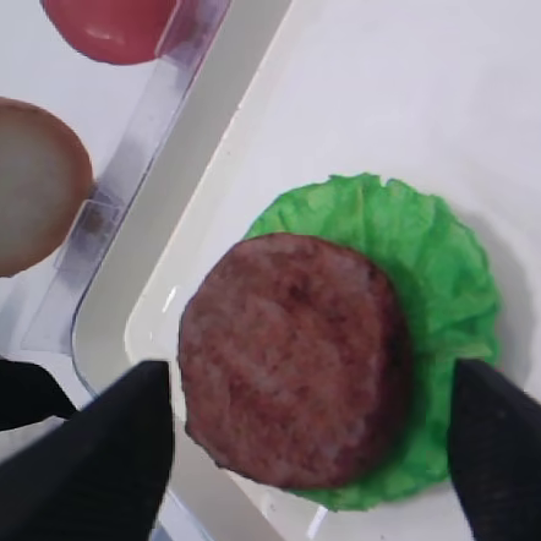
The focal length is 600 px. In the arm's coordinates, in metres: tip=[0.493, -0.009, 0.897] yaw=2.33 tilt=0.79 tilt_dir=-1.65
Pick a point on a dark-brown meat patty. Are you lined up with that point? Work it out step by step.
Dark-brown meat patty: at (290, 356)
Going straight down, the gripper lands at: (475, 392)
Error right in the picture: about -0.038 m
Error up in the picture: about 0.011 m
Picture right, in the arm's axes = (cos(yaw), sin(yaw)) = (cos(2.33), sin(2.33)) = (-0.688, 0.725)
Picture up, in the arm's axes = (-sin(yaw), cos(yaw)) = (-0.725, -0.688)
Move = error right * picture right + error up * picture up = -0.038 * (-0.688, 0.725) + 0.011 * (-0.725, -0.688) = (0.018, -0.035) m
New position = tip + move = (0.493, -0.009) + (0.018, -0.035) = (0.511, -0.044) m
Length of the move = sqrt(0.018^2 + (-0.035)^2) = 0.039 m
Lined up (within 0.02 m)? 0.039 >= 0.02, so no
